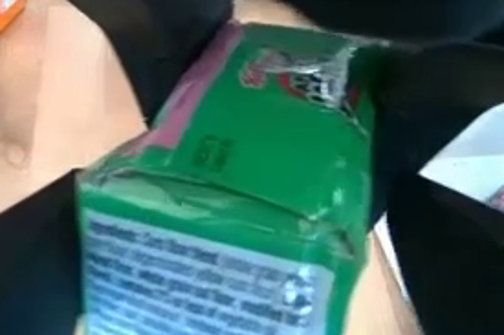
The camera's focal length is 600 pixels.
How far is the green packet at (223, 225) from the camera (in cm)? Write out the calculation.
Actual size ≈ 4.0 cm
Edges: (81, 225), (365, 225)
Apparent size = 365 − 81 = 284 px
Depth = focal length × actual size ÷ apparent size = 600 × 4.0 ÷ 284 = 8.5 cm
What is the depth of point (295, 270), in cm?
7.7
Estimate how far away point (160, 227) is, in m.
0.08
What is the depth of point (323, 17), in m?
0.04
